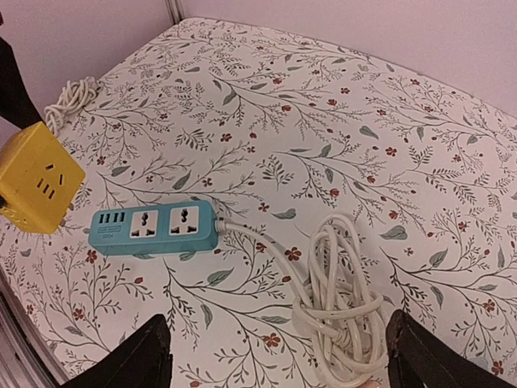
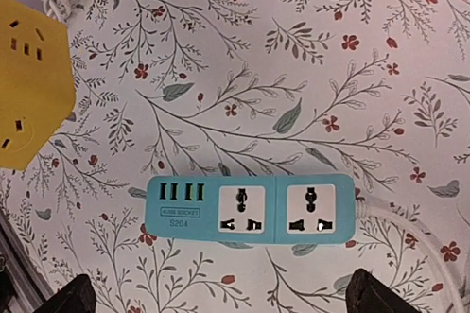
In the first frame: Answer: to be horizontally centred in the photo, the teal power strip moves right.
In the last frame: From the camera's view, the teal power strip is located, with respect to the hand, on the right.
